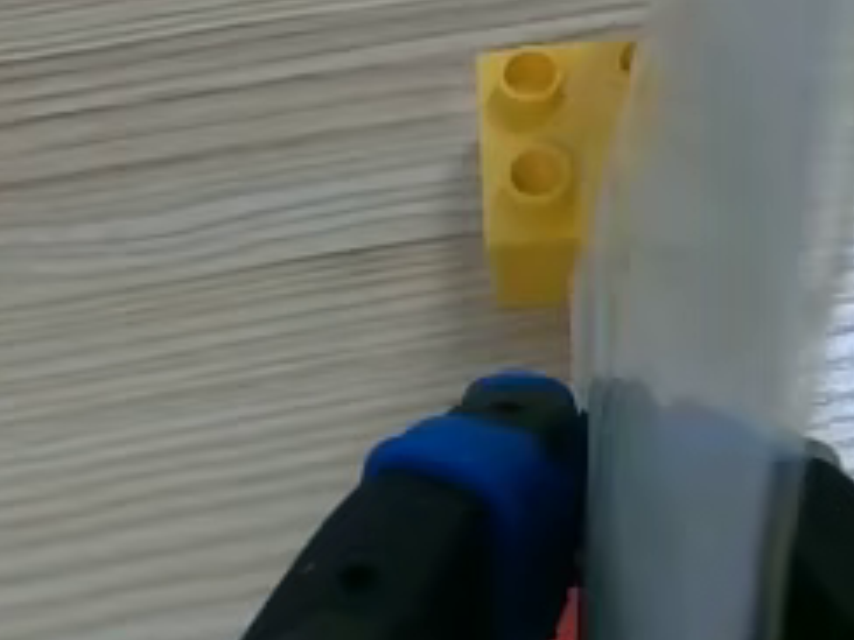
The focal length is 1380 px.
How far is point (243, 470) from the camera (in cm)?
19.3
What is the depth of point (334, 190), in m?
0.210
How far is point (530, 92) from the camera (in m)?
0.184
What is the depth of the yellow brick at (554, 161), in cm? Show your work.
True span ≈ 3.5 cm
Edge pixels: (554, 43), (554, 302)
Apparent span = 302 − 43 = 259 px
Depth = focal length × true span ÷ apparent span = 1380 × 3.5 ÷ 259 = 18.6 cm
